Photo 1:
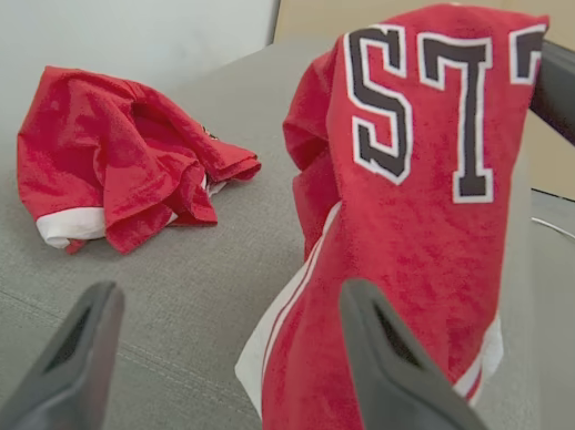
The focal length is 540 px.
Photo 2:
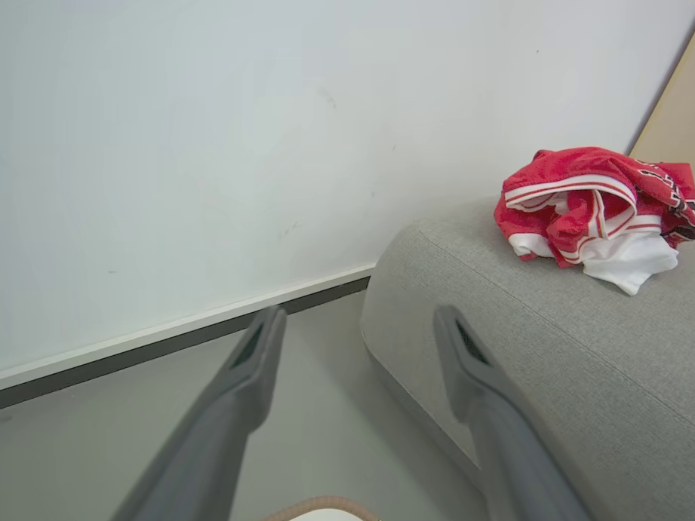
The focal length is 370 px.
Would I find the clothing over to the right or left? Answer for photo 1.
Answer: Left
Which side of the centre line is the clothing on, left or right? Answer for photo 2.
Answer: Right
